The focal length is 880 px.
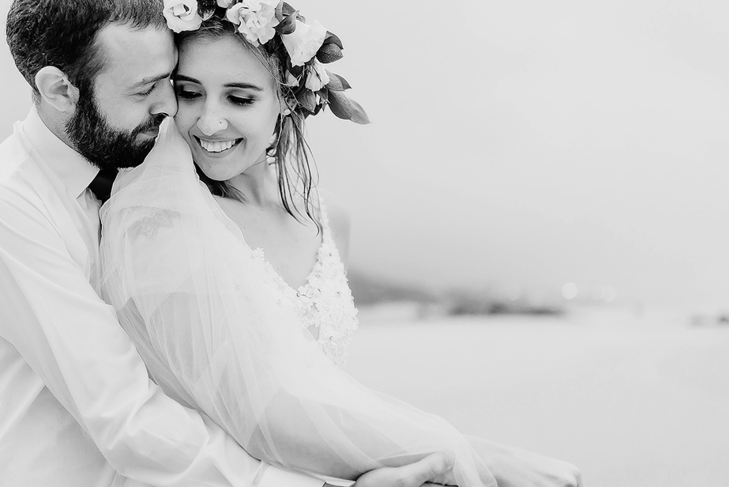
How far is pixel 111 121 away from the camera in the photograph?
56.5 inches

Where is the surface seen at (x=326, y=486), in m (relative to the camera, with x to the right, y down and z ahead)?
(-0.06, 0.36, 1.30)

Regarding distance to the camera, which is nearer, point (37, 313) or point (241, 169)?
point (37, 313)

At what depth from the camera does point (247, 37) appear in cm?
153

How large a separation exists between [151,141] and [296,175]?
1.42 feet

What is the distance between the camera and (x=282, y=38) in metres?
1.61

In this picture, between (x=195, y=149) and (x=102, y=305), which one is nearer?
(x=102, y=305)

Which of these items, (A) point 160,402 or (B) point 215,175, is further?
(B) point 215,175

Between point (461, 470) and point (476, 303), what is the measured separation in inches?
133

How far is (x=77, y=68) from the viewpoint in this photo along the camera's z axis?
140 centimetres

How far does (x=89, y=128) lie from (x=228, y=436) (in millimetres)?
545

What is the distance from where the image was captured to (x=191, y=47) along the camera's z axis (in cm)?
152

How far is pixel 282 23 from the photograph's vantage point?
1.58 meters

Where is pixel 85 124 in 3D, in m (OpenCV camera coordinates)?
(-0.45, -0.19, 1.41)

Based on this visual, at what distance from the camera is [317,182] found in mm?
1956

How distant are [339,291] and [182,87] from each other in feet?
1.69

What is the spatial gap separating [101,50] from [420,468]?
2.69ft

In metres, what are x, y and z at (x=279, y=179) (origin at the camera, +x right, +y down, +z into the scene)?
(-0.18, -0.14, 1.84)

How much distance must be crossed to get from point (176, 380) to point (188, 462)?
17 cm

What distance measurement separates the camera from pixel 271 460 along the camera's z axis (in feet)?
4.37

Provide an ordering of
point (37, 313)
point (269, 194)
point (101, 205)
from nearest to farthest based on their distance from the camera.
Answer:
point (37, 313), point (101, 205), point (269, 194)

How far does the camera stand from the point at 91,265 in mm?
1426

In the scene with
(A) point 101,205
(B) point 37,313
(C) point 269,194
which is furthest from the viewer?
(C) point 269,194
